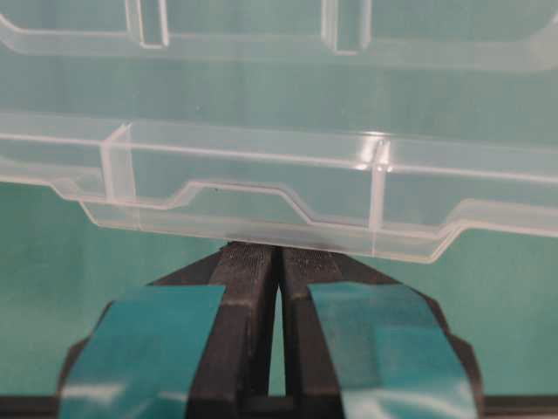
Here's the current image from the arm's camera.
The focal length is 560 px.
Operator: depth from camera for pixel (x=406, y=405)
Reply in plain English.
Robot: The estimated depth of pixel (x=406, y=405) from the camera is 6.3 centimeters.
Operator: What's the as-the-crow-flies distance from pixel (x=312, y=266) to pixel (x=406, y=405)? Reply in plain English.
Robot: Straight-line distance, pixel (x=312, y=266) to pixel (x=406, y=405): 4.7 centimeters.
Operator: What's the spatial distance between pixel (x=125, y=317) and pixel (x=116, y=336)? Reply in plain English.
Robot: The actual distance between pixel (x=125, y=317) and pixel (x=116, y=336) is close to 0.5 centimeters.
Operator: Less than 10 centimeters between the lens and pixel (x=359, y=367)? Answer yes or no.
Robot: Yes.
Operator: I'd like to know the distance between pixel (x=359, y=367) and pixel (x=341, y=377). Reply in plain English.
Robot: The segment joining pixel (x=359, y=367) and pixel (x=341, y=377) has a length of 0.3 centimeters.
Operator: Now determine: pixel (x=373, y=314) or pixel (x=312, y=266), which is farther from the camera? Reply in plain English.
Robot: Comparing pixel (x=373, y=314) with pixel (x=312, y=266), the object at greater depth is pixel (x=312, y=266).
